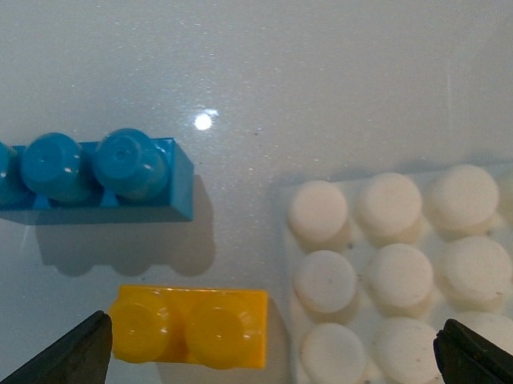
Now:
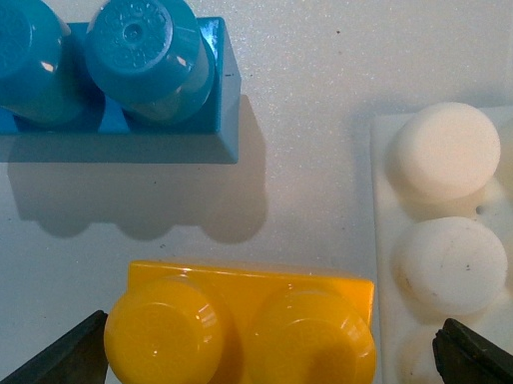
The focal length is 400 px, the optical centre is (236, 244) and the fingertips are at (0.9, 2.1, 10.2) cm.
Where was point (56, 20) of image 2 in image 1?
[76, 146]
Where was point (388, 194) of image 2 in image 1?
[290, 238]
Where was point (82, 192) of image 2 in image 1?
[88, 244]
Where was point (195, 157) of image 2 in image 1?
[163, 218]
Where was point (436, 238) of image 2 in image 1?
[310, 264]
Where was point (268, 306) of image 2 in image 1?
[199, 306]
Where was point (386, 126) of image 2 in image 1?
[286, 194]
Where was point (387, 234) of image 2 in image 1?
[290, 264]
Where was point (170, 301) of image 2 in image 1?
[141, 303]
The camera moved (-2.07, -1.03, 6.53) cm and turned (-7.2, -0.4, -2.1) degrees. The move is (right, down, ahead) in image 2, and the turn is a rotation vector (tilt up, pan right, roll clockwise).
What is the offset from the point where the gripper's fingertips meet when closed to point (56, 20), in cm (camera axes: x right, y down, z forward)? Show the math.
Match in image 1: (76, 146)
Lens distortion: small
Corrected for the turn = (76, 146) rotated by (7.2, 0.4, 2.1) degrees = (78, 85)
Shift in y = 85 − 20 = 65 px
Pixels from centre = 85 − 244 = -159 px
Depth = (focal length × move down − pixels from centre × move ahead) / shift = (400 × (-1.03) − (-159) × 6.53) / 65 = (-412 − (-1038.27)) / 65 = 626.27 / 65 = 9.6 cm
Right of the camera = (x − centre x) × depth / focal length = (56 − 236) × 9.6 / 400 = -4.3 cm
Down from the camera = (y − centre y) × depth / focal length = (20 − 244) × 9.6 / 400 = -5.4 cm
From the fingertips = (right, down, depth) − fingertips = (-4.3, -5.4, 9.6) − (0.9, 2.1, 10.2) = (-5.2, -7.5, -0.6) cm
Would closing now pinch that exact spot? no
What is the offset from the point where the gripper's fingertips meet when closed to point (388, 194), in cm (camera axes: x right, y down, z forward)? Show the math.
Match in image 1: (290, 238)
Lens distortion: small
Corrected for the turn = (290, 238) rotated by (7.2, 0.4, 2.1) degrees = (294, 189)
Shift in x = 294 − 388 = -94 px
Pixels from centre = 294 − 236 = 58 px
Depth = (focal length × move right − pixels from centre × move ahead) / shift = (400 × (-2.07) − 58 × 6.53) / (-94) = (-828 − 378.74) / (-94) = -1206.74 / (-94) = 12.8 cm
Right of the camera = (x − centre x) × depth / focal length = (388 − 236) × 12.8 / 400 = 4.9 cm
Down from the camera = (y − centre y) × depth / focal length = (194 − 244) × 12.8 / 400 = -1.6 cm
From the fingertips = (right, down, depth) − fingertips = (4.9, -1.6, 12.8) − (0.9, 2.1, 10.2) = (4.0, -3.7, 2.6) cm
Would closing now pinch that exact spot? no
